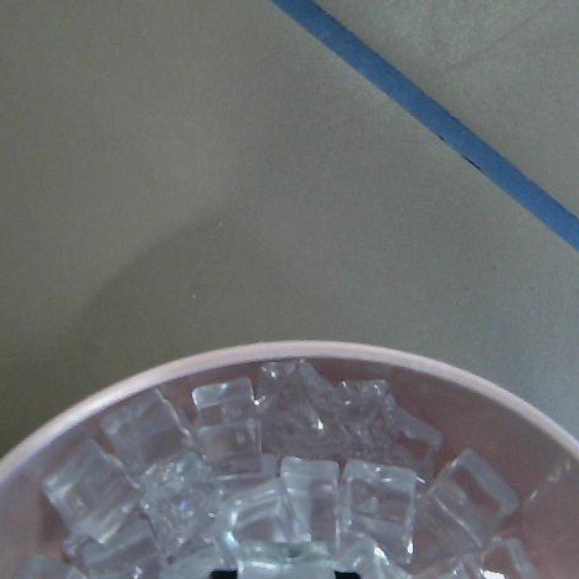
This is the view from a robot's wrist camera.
**Question:** distance from camera to the ice at (92, 495)? A rough figure will do. Don't use digits.
**Answer:** Eighteen centimetres

**Question:** Planning a pinch grasp: is the ice at (92, 495) narrower than the 5 centimetres finger gap? (Y/N)
**Answer:** Y

